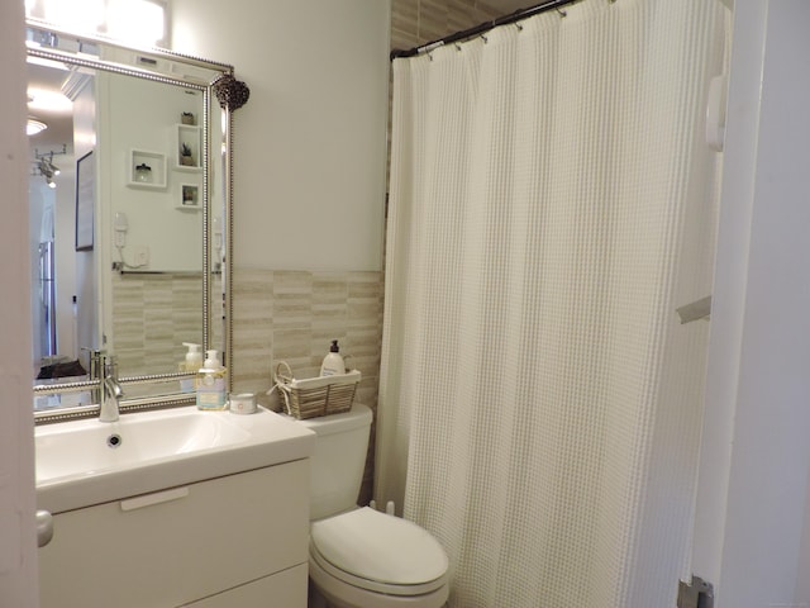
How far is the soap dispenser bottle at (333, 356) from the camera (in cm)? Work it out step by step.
Edge pixels: (333, 339), (333, 375)
True size ≈ 13.1 cm
Size in pixels = 375 - 339 = 36 px
Focal length ≈ 520 px
Distance = focal length * true size / size in pixels = 520 * 13.1 / 36 = 189.2 cm
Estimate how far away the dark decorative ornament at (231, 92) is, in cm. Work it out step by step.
Edge pixels: (218, 77), (243, 106)
True size ≈ 12.1 cm
Size in pixels = sqrt((243 - 218)^2 + (106 - 77)^2) = 38 px
Distance = focal length * true size / size in pixels = 520 * 12.1 / 38 = 165.6 cm
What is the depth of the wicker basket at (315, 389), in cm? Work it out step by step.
Edge pixels: (270, 390), (355, 400)
True size ≈ 29.4 cm
Size in pixels = sqrt((355 - 270)^2 + (400 - 390)^2) = 86 px
Distance = focal length * true size / size in pixels = 520 * 29.4 / 86 = 177.8 cm
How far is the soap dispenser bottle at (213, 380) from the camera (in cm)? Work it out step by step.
Edge pixels: (211, 349), (211, 410)
True size ≈ 19.2 cm
Size in pixels = 410 - 349 = 61 px
Distance = focal length * true size / size in pixels = 520 * 19.2 / 61 = 163.7 cm
